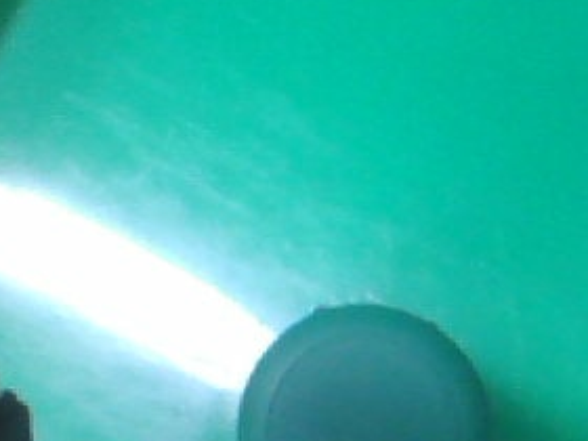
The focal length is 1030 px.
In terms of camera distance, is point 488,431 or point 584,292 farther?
point 584,292

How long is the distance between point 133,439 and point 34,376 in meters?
0.03

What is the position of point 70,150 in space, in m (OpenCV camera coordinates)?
(-0.053, -0.017, 0.246)

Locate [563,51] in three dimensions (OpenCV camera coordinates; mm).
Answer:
(65, -41, 246)

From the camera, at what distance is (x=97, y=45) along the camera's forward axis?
25.0 centimetres

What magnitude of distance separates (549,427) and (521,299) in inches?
1.12

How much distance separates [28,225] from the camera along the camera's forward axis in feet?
0.80

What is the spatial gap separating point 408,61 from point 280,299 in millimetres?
65

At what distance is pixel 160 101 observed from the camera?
9.75 inches

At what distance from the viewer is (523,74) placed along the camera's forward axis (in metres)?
0.24

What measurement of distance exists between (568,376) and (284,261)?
0.226 ft

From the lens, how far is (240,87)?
24.8 centimetres

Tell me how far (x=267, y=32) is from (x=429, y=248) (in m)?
0.07

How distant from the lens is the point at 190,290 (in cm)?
24.0

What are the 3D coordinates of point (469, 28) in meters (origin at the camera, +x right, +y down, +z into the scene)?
(0.043, -0.047, 0.248)

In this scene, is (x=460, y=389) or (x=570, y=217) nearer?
(x=460, y=389)

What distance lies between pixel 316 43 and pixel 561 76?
0.06m

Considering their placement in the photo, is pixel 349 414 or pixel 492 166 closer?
pixel 349 414

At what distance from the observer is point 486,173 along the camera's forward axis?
0.24 m

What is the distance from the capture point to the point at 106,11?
251 mm

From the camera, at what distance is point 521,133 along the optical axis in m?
0.24
